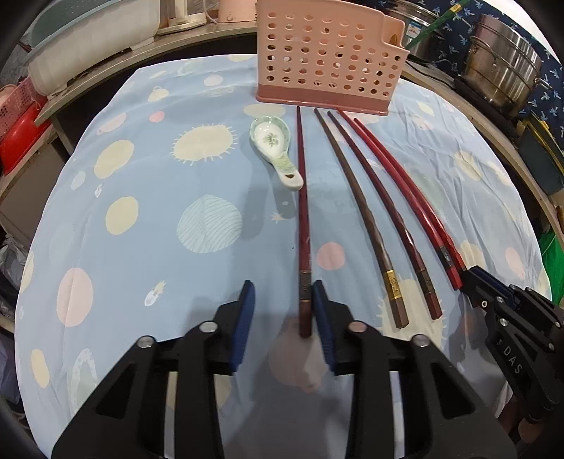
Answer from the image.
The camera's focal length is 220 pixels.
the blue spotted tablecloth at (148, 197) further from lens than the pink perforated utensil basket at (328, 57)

No.

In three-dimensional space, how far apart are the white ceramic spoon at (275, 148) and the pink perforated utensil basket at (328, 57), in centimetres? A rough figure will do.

14 centimetres.

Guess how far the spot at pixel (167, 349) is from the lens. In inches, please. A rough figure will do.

3 inches.

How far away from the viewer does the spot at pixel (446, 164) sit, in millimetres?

206 millimetres.

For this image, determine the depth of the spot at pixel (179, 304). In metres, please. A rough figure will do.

0.12 metres.

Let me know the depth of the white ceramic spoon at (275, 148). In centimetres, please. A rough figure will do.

19 centimetres.

